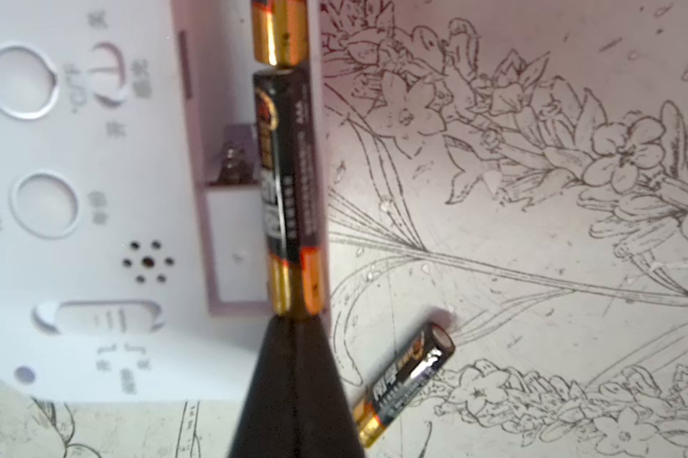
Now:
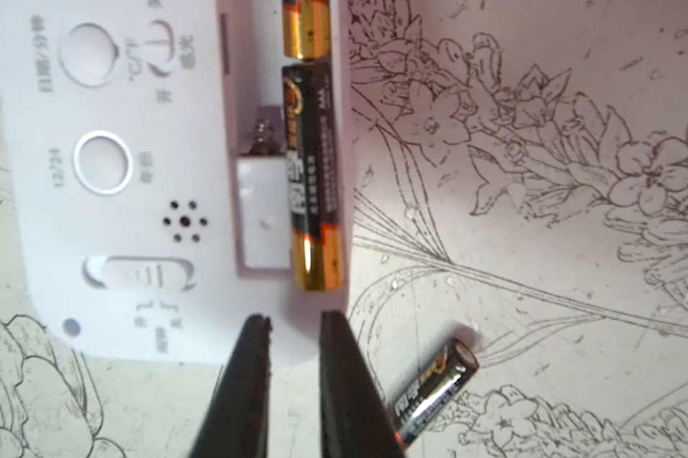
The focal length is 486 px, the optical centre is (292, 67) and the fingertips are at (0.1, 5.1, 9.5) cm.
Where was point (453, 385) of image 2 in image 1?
[429, 368]
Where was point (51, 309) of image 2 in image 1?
out of view
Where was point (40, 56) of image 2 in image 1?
out of view
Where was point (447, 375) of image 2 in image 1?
[423, 359]
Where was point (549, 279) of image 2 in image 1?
[523, 259]
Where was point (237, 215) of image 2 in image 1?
[207, 250]
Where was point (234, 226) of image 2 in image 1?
[205, 262]
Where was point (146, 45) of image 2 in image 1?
[90, 73]
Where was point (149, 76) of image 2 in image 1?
[96, 107]
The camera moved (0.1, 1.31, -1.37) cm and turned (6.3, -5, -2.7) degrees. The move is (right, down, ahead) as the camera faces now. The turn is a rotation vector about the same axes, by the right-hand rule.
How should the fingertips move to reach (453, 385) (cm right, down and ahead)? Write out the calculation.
In image 1: (429, 368)
Lens distortion: small
With the camera's turn undone = (429, 368) rotated by (-6.3, 5, 2.7) degrees = (472, 466)
Disparity in y = 466 - 385 = 81 px
Pixels from centre = 466 - 67 = 399 px
Depth = (focal length * move down - pixels from centre * move ahead) / disparity = (486 * 1.31 - 399 * (-1.37)) / 81 = (636.66 - (-546.63)) / 81 = 1183.29 / 81 = 14.6 cm
Right of the camera ~ 4.9 cm
Down from the camera ~ 8.9 cm
From the fingertips = (right, down, depth) - fingertips = (4.9, 8.9, 14.6) - (0.1, 5.1, 9.5) = (4.8, 3.8, 5.1) cm
Between the fingers? no
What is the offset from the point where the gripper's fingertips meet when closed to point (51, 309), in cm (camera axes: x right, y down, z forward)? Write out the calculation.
In image 1: out of view, so can't triangulate
Depth ~ 11.4 cm
Right of the camera ~ -5.7 cm
Down from the camera ~ 5.3 cm
From the fingertips = (right, down, depth) - fingertips = (-5.7, 5.3, 11.4) - (0.1, 5.1, 9.5) = (-5.8, 0.2, 1.9) cm
Between the fingers? no
